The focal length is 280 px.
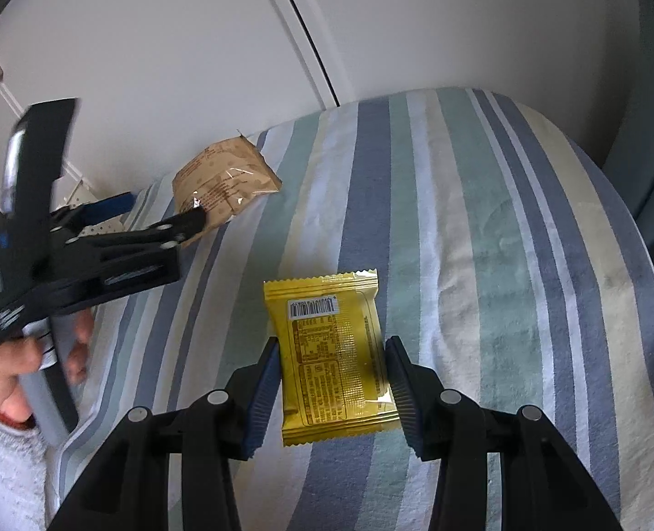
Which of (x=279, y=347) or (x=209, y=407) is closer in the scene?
(x=209, y=407)

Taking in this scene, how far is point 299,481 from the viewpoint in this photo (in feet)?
0.374

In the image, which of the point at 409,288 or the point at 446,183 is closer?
the point at 409,288

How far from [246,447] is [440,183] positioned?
0.617ft

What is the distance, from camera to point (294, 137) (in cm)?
27.1

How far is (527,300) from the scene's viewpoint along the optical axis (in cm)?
12.2

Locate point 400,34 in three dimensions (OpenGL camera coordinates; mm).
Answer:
(69, 223, -197)

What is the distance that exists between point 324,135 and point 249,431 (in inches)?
9.99

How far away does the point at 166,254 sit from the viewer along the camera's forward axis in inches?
5.23

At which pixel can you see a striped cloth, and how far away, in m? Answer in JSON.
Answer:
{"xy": [494, 225], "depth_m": 0.150}

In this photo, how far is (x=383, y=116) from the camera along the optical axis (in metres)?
0.240

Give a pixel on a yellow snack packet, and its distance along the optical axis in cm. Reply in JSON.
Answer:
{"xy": [333, 359], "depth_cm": 11.3}

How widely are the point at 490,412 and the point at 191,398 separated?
17.7cm

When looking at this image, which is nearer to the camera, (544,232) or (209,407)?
(209,407)

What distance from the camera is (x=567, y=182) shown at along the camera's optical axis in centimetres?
14.2

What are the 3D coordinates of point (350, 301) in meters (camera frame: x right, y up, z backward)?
(0.011, -0.016, -0.126)

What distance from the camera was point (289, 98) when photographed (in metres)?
0.271

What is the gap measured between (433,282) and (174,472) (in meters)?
0.214

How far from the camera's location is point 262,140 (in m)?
0.292
